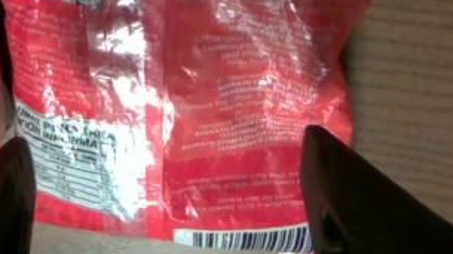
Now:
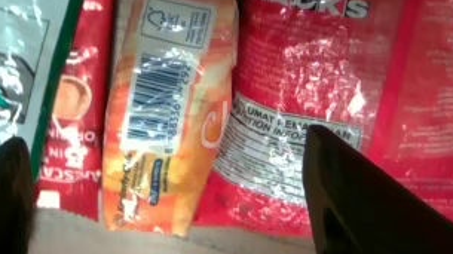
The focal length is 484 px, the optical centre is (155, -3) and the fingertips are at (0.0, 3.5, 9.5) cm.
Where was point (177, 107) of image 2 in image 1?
out of view
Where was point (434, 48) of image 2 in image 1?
[202, 32]
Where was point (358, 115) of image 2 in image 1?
[126, 115]
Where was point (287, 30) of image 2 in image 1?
[25, 21]
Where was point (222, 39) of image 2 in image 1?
out of view
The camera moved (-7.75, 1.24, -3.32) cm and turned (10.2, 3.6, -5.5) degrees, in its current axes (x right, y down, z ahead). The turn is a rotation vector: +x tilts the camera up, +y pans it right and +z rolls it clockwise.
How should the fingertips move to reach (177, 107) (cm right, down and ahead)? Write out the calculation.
In image 1: out of view, so can't triangulate
Estimated depth ≈ 12.8 cm
Right of the camera = (x - centre x) · depth / focal length = (177 - 155) · 12.8 / 484 = 0.6 cm
Down from the camera = (y - centre y) · depth / focal length = (107 - (-3)) · 12.8 / 484 = 2.9 cm
Offset = (right, down, depth) - fingertips = (0.6, 2.9, 12.8) - (0.0, 3.5, 9.5) = (0.6, -0.6, 3.3) cm
Between the fingers? no
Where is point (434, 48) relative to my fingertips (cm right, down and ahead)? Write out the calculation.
In image 1: (202, 32)
Lens distortion: small
With the camera's turn undone = (202, 32) rotated by (-10.2, -3.6, 5.5) degrees = (164, 123)
Disparity in x = 164 - 434 = -270 px
Pixels from centre = 164 - 155 = 9 px
Depth = (focal length · move right - pixels from centre · move ahead) / disparity = (484 · (-7.75) - 9 · (-3.32)) / (-270) = (-3751 - (-29.88)) / (-270) = -3721.12 / (-270) = 13.8 cm
Right of the camera = (x - centre x) · depth / focal length = (434 - 155) · 13.8 / 484 = 8.0 cm
Down from the camera = (y - centre y) · depth / focal length = (48 - (-3)) · 13.8 / 484 = 1.5 cm
Offset = (right, down, depth) - fingertips = (8.0, 1.5, 13.8) - (0.0, 3.5, 9.5) = (8.0, -2.0, 4.3) cm
Between the fingers? no
